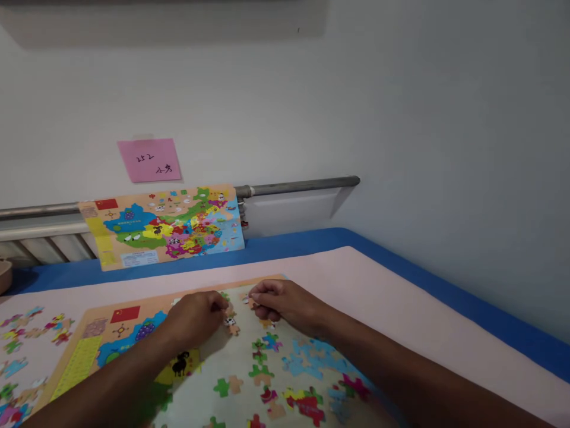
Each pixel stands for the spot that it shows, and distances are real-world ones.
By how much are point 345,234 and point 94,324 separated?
702 mm

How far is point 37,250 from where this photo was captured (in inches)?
13.99

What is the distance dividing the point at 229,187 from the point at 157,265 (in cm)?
36.8

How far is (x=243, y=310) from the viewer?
0.364 m

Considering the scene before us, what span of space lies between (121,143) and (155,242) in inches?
14.40

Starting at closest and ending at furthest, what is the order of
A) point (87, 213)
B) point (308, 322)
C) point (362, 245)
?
point (308, 322), point (87, 213), point (362, 245)

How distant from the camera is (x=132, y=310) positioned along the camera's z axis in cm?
30.5

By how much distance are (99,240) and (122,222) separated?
0.103m

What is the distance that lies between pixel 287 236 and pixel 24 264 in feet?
2.803

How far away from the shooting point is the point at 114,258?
0.411m

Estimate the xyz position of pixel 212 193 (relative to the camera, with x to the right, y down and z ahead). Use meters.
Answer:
(-0.194, -0.076, 0.492)

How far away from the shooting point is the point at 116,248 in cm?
40.9

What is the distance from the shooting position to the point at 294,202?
731 millimetres

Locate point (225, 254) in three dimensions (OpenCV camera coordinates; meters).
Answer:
(-0.175, 0.167, 0.549)

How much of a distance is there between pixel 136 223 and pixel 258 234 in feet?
1.445

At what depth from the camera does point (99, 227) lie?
1.237 ft

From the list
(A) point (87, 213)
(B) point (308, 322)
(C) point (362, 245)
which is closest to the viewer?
(B) point (308, 322)

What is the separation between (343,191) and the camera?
78.5 cm

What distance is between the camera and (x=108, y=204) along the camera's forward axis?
37.1cm

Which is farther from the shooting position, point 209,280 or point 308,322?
point 209,280

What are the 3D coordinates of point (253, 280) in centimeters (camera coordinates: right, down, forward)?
(-7.4, 21.3, 44.9)

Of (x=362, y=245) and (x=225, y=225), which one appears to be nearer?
(x=225, y=225)
